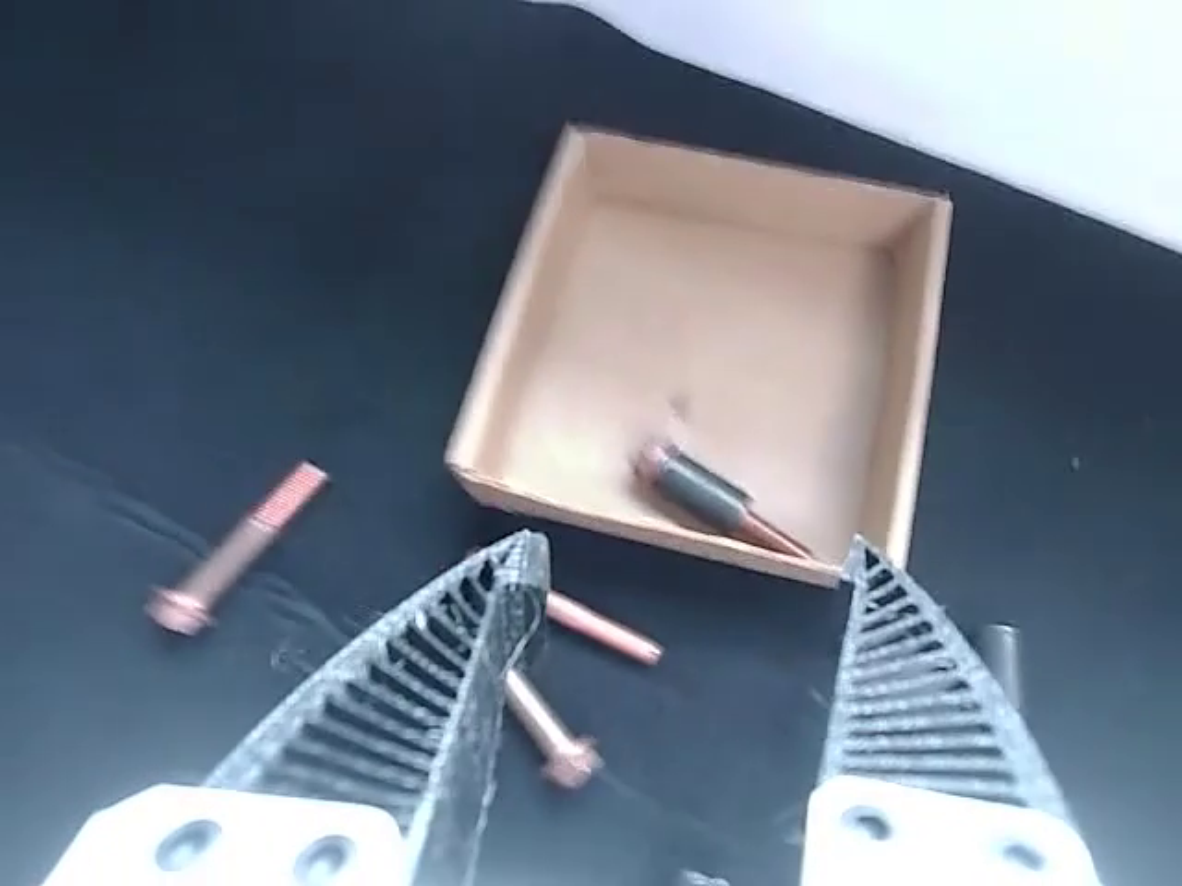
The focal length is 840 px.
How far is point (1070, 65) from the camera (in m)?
0.327
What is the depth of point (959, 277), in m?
0.367
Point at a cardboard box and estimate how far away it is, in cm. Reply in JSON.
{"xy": [758, 296], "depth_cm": 36.7}
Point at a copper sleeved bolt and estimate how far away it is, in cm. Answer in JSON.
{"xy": [181, 610], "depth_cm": 31.9}
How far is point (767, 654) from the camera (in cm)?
31.5
